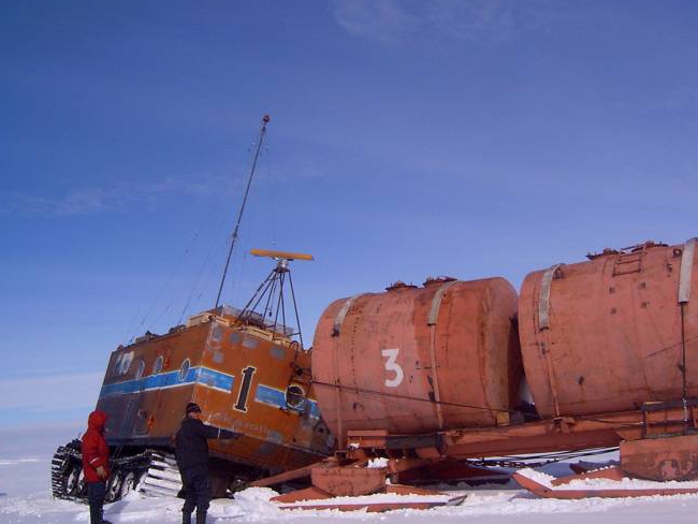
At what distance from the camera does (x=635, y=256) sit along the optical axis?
8757 millimetres

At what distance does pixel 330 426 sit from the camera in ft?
35.6

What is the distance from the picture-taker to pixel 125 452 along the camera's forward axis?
48.0 ft

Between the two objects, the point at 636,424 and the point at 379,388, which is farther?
the point at 379,388

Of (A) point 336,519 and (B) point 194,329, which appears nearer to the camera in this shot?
(A) point 336,519

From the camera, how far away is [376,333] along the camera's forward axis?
10.3m

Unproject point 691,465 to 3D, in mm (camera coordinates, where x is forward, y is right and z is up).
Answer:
(7402, 3700, -2203)

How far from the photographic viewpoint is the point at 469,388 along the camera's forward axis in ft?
30.8

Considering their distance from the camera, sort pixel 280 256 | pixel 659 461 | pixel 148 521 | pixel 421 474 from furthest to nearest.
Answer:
pixel 280 256, pixel 421 474, pixel 148 521, pixel 659 461

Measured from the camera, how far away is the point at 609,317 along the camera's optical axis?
8425 mm

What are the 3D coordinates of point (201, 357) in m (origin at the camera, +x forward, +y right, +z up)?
(12.26, -2.55, -1.65)

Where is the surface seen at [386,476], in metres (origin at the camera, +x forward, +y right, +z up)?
(9.76, 0.52, -3.00)

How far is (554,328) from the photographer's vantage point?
8.76 metres

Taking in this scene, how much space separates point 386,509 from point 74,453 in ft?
29.6

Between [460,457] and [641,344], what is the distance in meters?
3.03

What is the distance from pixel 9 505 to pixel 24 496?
2974mm

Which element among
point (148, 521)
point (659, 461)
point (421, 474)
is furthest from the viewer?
point (421, 474)

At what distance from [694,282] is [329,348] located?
206 inches

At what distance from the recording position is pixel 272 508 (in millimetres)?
9563

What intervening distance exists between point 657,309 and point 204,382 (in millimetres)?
7458

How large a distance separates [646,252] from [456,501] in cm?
392

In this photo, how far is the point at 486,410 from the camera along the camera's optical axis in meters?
9.32

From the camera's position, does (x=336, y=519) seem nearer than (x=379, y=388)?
Yes
